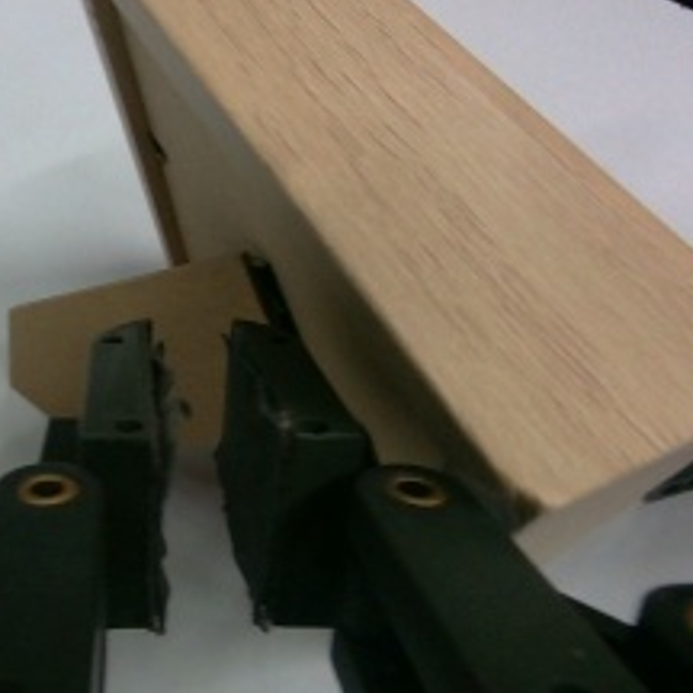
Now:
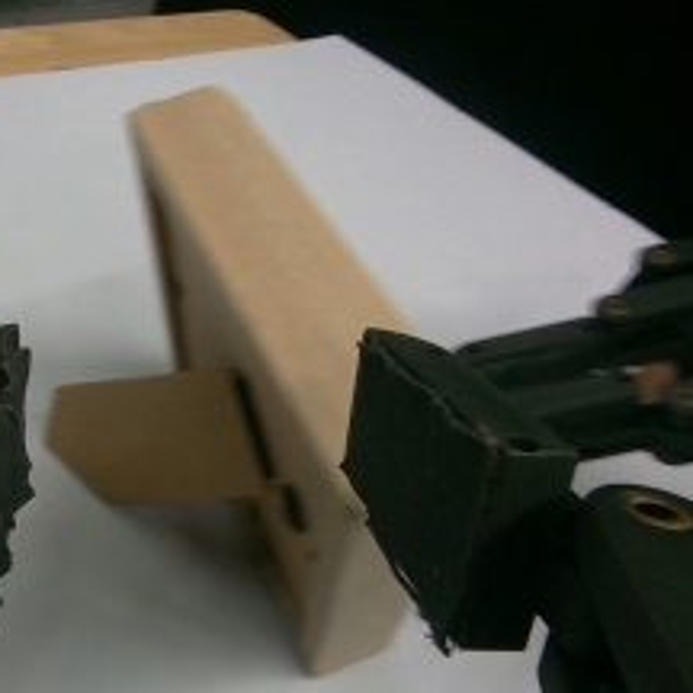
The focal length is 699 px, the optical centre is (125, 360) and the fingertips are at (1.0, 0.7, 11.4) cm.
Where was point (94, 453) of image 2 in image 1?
[68, 394]
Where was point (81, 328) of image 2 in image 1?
[42, 231]
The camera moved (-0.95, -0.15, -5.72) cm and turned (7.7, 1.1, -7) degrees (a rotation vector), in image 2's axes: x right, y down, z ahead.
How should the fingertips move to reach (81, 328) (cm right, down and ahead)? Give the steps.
Match in image 1: (42, 231)
Lens distortion: small
With the camera's turn undone = (42, 231) rotated by (-7.7, -1.1, 7) degrees = (40, 316)
Disparity in x = 40 - 81 = -41 px
Pixels from centre = 40 - 125 = -85 px
Depth = (focal length * move right - pixels from centre * move ahead) / disparity = (699 * (-0.95) - (-85) * (-5.72)) / (-41) = (-664.05 - 486.2) / (-41) = -1150.25 / (-41) = 28.1 cm
Right of the camera = (x - centre x) * depth / focal length = (81 - 125) * 28.1 / 699 = -1.8 cm
Down from the camera = (y - centre y) * depth / focal length = (328 - 360) * 28.1 / 699 = -1.3 cm
Offset = (right, down, depth) - fingertips = (-1.8, -1.3, 28.1) - (1.0, 0.7, 11.4) = (-2.8, -2.0, 16.7) cm
Between the fingers? no
